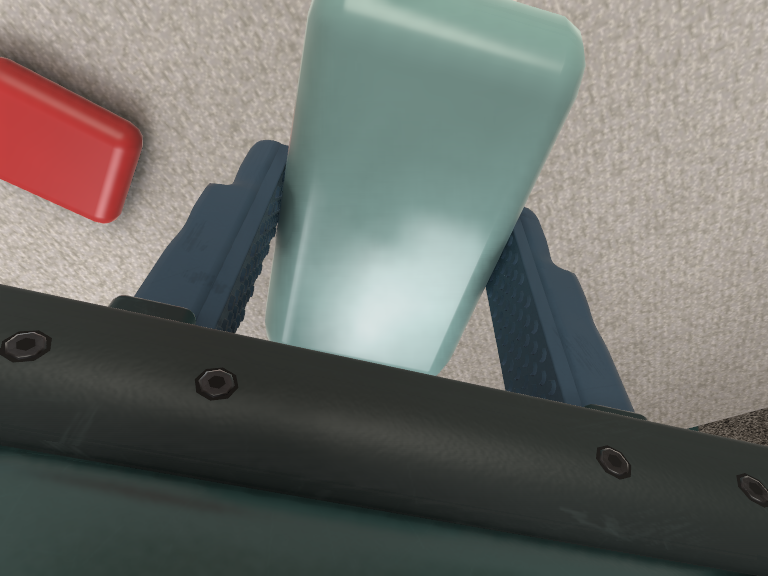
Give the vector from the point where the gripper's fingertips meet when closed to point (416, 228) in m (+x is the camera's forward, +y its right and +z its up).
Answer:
(-0.026, 0.005, -0.010)

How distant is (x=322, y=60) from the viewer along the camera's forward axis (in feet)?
0.34

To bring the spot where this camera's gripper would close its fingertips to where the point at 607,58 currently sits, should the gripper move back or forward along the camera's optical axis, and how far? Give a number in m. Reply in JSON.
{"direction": "forward", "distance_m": 0.127}

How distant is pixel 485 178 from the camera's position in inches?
4.58

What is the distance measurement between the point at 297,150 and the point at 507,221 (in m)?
0.05

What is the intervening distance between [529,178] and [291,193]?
0.06m

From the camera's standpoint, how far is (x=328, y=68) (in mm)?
103

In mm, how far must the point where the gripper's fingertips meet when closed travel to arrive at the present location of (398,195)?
31

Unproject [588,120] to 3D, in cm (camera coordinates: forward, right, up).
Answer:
(29.9, 11.9, 9.7)

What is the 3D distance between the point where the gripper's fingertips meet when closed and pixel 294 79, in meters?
0.18

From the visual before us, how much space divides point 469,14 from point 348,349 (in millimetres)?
92

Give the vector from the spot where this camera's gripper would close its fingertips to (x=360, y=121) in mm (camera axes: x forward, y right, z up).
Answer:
(-42, -8, 11)

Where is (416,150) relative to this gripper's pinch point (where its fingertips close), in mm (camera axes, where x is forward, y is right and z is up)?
(-38, 5, 6)

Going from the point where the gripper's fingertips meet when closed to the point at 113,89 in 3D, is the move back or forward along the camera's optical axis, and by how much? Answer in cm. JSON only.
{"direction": "forward", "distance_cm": 14.7}

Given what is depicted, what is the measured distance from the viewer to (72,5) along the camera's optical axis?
0.890 ft

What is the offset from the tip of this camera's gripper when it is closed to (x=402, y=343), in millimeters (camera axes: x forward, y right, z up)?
(-1, 3, -41)

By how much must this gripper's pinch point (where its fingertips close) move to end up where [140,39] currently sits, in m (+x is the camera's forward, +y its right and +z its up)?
(0.130, -0.135, 0.111)

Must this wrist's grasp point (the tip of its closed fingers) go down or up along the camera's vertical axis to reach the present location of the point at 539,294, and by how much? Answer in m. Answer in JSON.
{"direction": "down", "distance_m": 0.026}

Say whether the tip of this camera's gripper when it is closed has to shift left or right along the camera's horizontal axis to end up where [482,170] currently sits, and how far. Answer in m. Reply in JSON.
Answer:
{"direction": "right", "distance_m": 0.019}

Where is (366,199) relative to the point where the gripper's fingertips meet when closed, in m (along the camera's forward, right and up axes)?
(-0.030, -0.007, -0.004)
